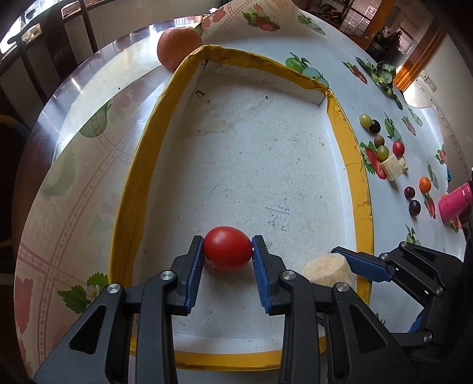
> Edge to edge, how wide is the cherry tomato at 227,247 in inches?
1.2 inches.
